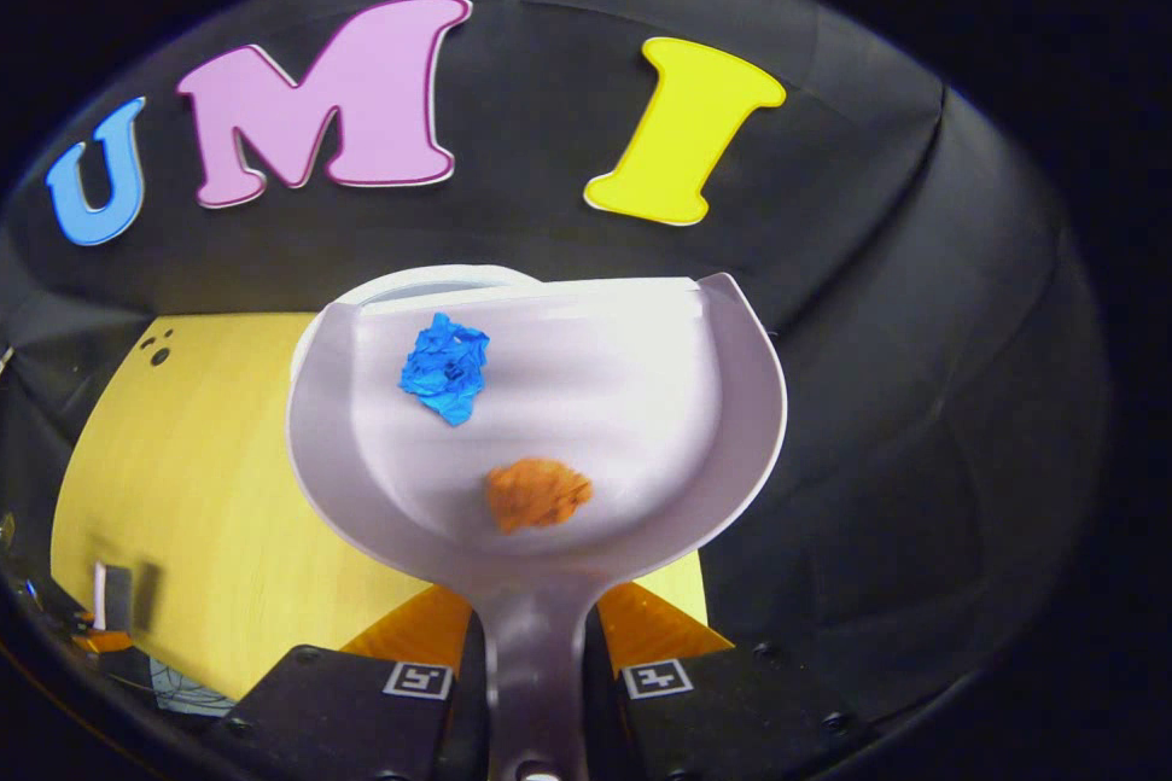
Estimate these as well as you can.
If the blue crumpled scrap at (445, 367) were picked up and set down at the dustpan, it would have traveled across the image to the right.
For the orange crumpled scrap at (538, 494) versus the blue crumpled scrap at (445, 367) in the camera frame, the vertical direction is down.
